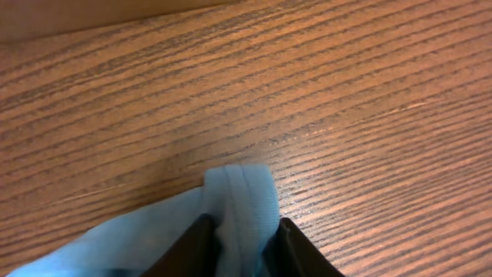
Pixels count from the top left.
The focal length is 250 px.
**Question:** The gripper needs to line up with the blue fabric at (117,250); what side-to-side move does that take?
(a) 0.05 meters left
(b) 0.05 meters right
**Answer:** (a)

